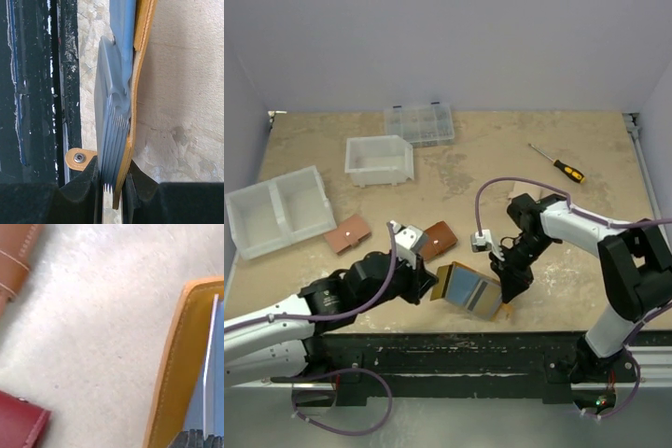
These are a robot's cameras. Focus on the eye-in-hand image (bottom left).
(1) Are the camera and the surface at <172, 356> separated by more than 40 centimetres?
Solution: No
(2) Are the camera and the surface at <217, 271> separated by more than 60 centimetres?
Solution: No
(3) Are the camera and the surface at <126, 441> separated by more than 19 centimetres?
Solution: Yes
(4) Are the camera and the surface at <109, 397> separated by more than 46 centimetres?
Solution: No
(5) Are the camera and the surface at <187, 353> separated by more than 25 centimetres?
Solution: No
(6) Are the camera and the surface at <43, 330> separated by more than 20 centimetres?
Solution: Yes
